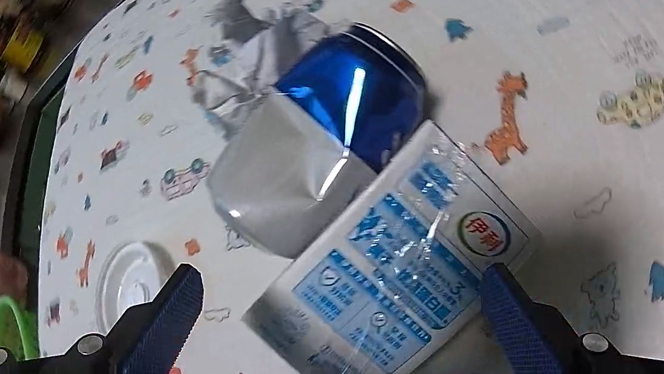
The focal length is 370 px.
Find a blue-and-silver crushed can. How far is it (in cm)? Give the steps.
Pixel: (338, 116)
Edge pixels: (240, 234), (396, 45)
Apparent size = √((396 − 240)² + (234 − 45)²) = 245 px
Physical size ≈ 11.0 cm
Depth = focal length × physical size ÷ apparent size = 370 × 11.0 ÷ 245 = 16.6 cm
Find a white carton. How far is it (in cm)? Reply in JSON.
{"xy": [378, 293], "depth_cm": 13.0}
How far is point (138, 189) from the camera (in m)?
0.295
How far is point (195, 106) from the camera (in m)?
0.294
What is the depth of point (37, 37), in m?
0.729
